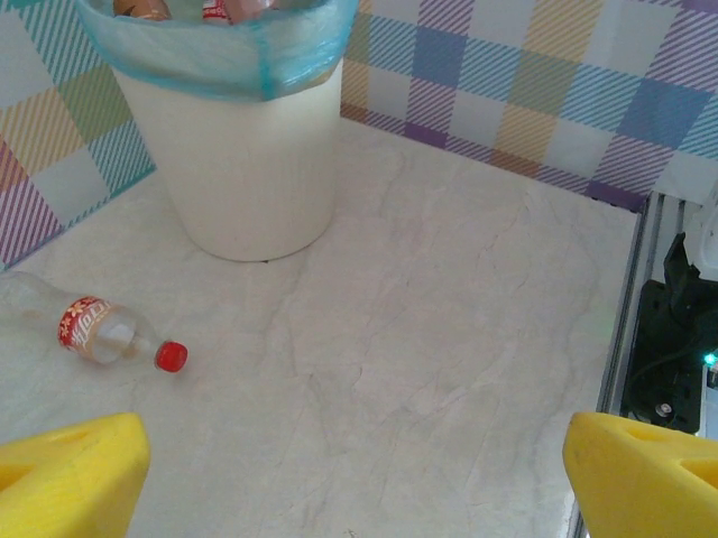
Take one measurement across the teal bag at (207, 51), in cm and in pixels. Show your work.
Real size ≈ 22.3 cm
Edges: (97, 51), (343, 51)
Size in pixels = 343 - 97 = 246 px
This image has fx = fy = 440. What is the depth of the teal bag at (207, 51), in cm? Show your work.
Depth = focal length × real size / size in pixels = 440 × 22.3 / 246 = 39.9 cm
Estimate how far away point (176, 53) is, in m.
0.358
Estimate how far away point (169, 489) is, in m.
0.401
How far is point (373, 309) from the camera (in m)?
0.540
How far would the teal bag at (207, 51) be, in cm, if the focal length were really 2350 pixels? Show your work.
Depth = focal length × real size / size in pixels = 2350 × 22.3 / 246 = 213.0 cm
